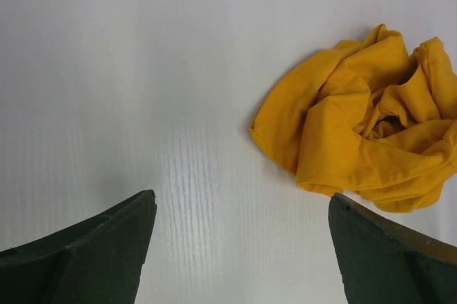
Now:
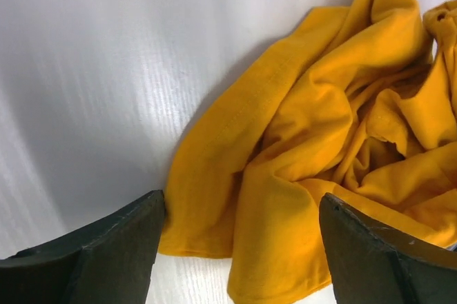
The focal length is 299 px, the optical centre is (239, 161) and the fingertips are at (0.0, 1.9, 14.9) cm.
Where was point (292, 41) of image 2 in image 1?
[333, 50]
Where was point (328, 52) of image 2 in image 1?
[355, 53]
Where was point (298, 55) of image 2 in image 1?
[337, 54]
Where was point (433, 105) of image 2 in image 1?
[419, 92]
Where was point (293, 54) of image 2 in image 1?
[334, 53]
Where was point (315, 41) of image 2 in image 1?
[346, 51]
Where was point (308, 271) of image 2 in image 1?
[348, 176]
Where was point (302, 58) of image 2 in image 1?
[340, 56]
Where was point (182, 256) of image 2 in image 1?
[269, 157]
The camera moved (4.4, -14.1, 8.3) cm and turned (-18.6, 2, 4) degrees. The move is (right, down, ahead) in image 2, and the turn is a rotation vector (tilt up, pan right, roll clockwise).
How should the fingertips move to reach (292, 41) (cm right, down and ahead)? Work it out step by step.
In image 1: (333, 50)
Lens distortion: small
With the camera's turn undone = (333, 50) rotated by (18.6, -2, -4) degrees = (327, -86)
Parallax in y = -86 - 41 = -127 px
Pixels from centre = -86 - 161 = -247 px
Depth = (focal length * move down - pixels from centre * move ahead) / parallax = (299 * (-14.1) - (-247) * 8.3) / (-127) = (-4215.9 - (-2050.1)) / (-127) = -2165.8 / (-127) = 17.1 cm
Right of the camera = (x - centre x) * depth / focal length = (292 - 239) * 17.1 / 299 = 3.0 cm
Down from the camera = (y - centre y) * depth / focal length = (41 - 161) * 17.1 / 299 = -6.9 cm
From the fingertips = (right, down, depth) - fingertips = (3.0, -6.9, 17.1) - (0.0, 1.9, 14.9) = (3.0, -8.8, 2.2) cm
Between the fingers? no
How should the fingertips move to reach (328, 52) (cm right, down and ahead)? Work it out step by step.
In image 1: (355, 53)
Lens distortion: small
With the camera's turn undone = (355, 53) rotated by (18.6, -2, -4) degrees = (352, -84)
Parallax in y = -84 - 52 = -136 px
Pixels from centre = -84 - 161 = -245 px
Depth = (focal length * move down - pixels from centre * move ahead) / parallax = (299 * (-14.1) - (-245) * 8.3) / (-136) = (-4215.9 - (-2033.5)) / (-136) = -2182.4 / (-136) = 16.0 cm
Right of the camera = (x - centre x) * depth / focal length = (328 - 239) * 16.0 / 299 = 4.8 cm
Down from the camera = (y - centre y) * depth / focal length = (52 - 161) * 16.0 / 299 = -5.8 cm
From the fingertips = (right, down, depth) - fingertips = (4.8, -5.8, 16.0) - (0.0, 1.9, 14.9) = (4.8, -7.7, 1.1) cm
Between the fingers? no
